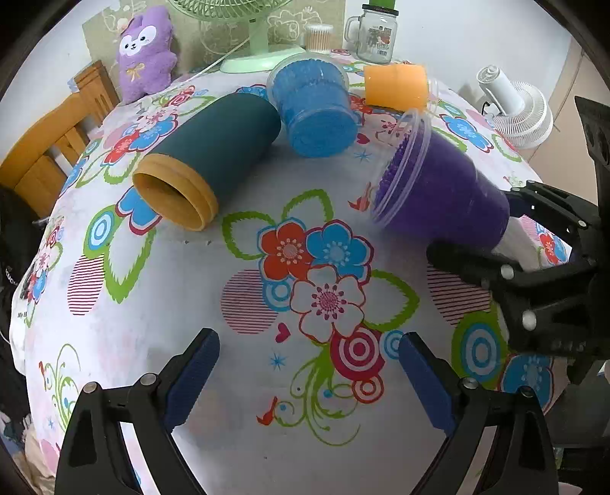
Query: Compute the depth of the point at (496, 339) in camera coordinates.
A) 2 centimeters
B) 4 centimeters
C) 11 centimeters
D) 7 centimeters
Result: C)
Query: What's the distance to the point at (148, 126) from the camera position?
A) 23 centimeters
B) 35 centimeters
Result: A)
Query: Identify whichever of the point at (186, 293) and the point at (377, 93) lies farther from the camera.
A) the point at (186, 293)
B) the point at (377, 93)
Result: B)
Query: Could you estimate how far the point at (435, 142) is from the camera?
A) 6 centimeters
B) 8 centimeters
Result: B)
